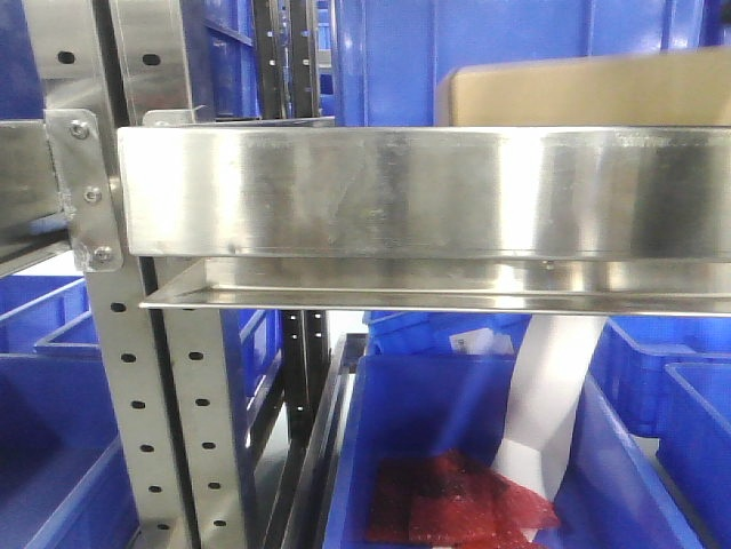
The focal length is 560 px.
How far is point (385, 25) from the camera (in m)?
0.530
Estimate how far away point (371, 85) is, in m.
0.543
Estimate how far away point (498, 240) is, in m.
0.297
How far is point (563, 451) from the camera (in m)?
0.865
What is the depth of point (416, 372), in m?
0.916
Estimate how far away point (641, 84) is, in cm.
31.8
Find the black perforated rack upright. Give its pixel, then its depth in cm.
(287, 33), 101.4 cm
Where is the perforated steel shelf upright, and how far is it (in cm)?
(168, 390), 51.0 cm
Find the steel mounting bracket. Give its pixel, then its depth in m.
(80, 161), 0.424 m
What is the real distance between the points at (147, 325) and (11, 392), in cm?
66.0
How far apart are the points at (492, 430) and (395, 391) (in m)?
0.172
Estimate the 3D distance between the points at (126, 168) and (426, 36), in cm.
33.6
